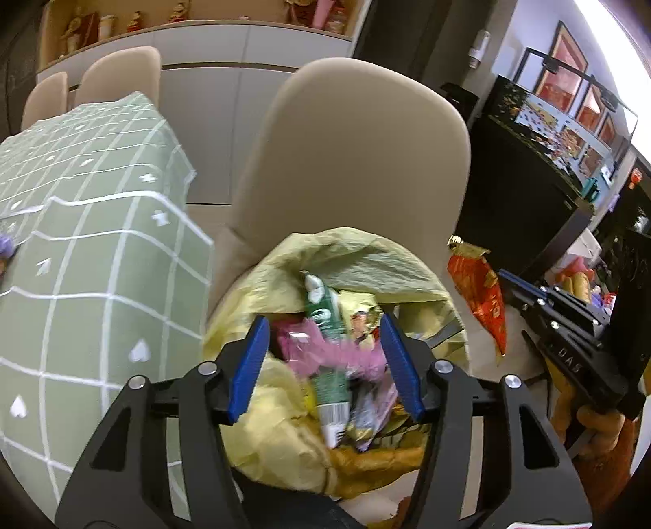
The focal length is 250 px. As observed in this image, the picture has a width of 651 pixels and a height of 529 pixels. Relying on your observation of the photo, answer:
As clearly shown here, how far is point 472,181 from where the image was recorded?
1.473 metres

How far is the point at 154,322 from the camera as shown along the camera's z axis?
0.404ft

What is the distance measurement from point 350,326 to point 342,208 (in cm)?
26.8

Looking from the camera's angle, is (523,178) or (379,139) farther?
(523,178)

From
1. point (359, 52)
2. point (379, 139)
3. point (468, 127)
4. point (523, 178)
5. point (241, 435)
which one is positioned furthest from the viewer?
point (359, 52)

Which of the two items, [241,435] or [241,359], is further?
[241,435]

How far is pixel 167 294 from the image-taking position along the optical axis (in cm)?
14.3

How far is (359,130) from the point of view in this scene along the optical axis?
0.375m

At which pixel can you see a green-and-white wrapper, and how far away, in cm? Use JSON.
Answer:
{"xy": [331, 389], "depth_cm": 18.6}

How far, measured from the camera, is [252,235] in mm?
465

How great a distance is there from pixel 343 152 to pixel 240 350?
38.0cm

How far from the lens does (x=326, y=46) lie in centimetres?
73.2

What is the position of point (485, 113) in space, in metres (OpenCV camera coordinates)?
(1.117, -1.008, 1.234)

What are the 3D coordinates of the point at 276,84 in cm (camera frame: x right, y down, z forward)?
(-19.5, -72.0, 83.2)

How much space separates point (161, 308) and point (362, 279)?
18.6 centimetres

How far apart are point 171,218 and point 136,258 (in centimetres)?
5.3

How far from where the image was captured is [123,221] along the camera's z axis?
12.9 cm

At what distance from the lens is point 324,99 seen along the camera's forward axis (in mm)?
351

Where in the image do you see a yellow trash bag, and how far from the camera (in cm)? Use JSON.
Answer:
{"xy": [285, 440], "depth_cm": 11.5}
